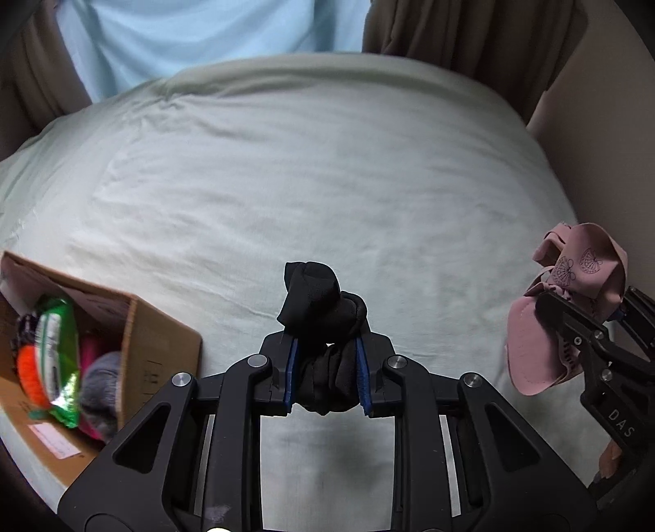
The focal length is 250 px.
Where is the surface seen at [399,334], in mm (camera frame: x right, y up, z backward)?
(59, -69, -194)

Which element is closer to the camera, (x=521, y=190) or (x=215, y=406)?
(x=215, y=406)

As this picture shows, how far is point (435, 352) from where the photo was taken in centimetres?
18.5

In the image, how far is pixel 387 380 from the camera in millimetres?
73

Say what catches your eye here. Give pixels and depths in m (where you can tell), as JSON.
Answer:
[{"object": "green packet", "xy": [57, 352]}, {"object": "pale green sheet", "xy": [307, 172], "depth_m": 0.280}, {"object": "open cardboard box", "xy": [164, 340], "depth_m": 0.136}, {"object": "pink cloth", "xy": [573, 266]}, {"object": "bunched black sock", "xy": [317, 303], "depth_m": 0.099}]

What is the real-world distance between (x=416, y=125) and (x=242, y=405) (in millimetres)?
402

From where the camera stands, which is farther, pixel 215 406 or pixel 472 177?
pixel 472 177

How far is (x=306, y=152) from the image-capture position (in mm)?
298

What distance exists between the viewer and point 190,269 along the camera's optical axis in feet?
0.710

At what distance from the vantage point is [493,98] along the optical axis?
0.387 m

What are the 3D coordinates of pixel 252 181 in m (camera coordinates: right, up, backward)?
(-0.085, 0.080, -0.271)

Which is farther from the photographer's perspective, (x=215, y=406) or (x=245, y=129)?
(x=245, y=129)

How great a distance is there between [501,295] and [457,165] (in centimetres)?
18.6

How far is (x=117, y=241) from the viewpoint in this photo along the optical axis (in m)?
0.227

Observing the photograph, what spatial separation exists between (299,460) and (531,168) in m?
0.511

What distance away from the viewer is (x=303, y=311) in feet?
0.319

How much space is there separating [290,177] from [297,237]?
0.082m

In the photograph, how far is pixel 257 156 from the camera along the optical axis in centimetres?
29.3
